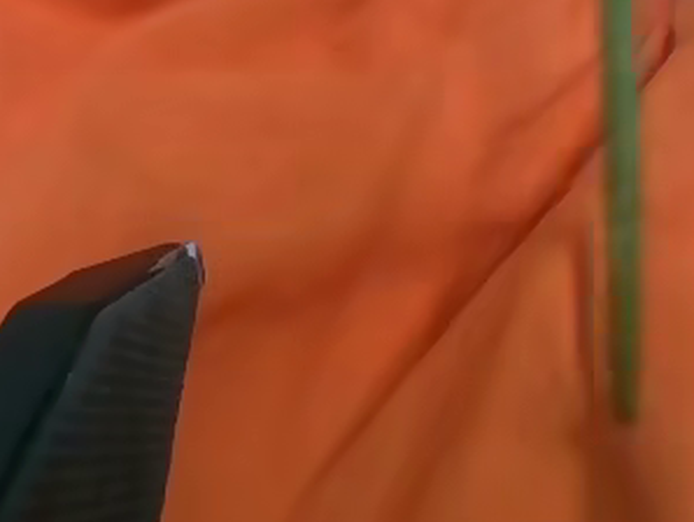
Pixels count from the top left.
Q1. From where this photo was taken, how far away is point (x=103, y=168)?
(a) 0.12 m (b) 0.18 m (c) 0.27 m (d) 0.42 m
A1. b

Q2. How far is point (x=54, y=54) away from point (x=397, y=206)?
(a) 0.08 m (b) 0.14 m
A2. a

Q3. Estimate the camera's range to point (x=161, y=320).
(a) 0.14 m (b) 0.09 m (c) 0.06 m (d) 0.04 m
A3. b

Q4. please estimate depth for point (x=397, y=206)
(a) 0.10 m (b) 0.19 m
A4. b

